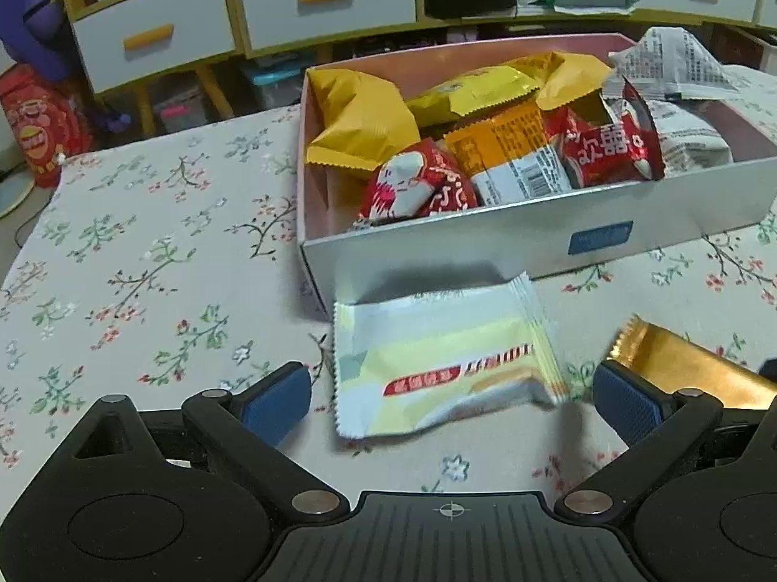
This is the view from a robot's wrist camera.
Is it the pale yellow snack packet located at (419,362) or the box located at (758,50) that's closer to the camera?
That's the pale yellow snack packet.

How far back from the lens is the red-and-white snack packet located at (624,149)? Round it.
Depth: 18 cm.

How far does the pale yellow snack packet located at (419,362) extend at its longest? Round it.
Maybe 8 cm.

